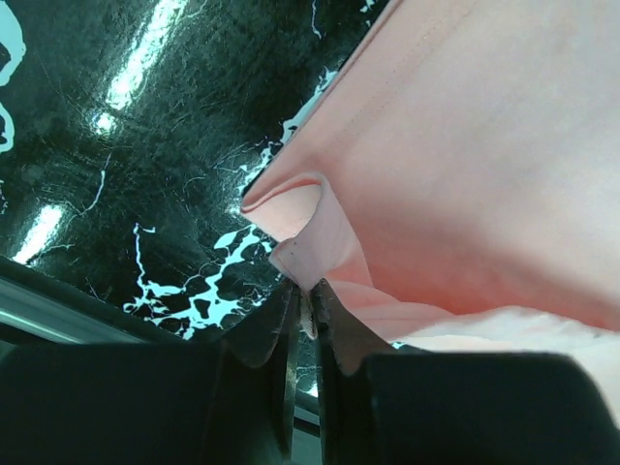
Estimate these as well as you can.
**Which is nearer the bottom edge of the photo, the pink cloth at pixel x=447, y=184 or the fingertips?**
the fingertips

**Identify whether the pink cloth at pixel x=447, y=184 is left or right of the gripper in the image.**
right

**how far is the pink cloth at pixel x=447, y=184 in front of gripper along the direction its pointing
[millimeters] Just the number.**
63

